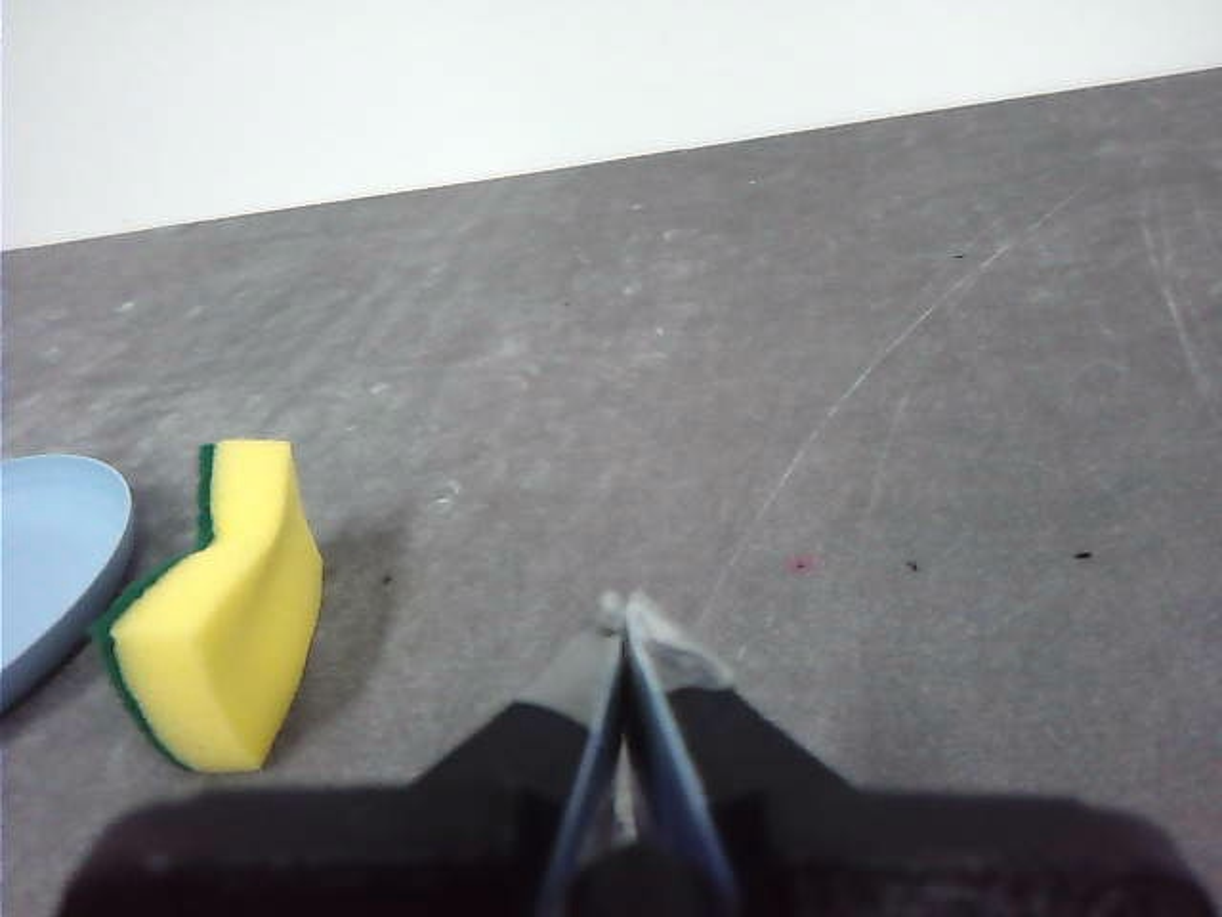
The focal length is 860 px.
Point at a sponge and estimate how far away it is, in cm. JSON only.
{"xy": [205, 640], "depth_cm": 24.2}
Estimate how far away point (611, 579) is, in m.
0.314
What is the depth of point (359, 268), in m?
0.642
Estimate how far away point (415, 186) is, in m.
0.801
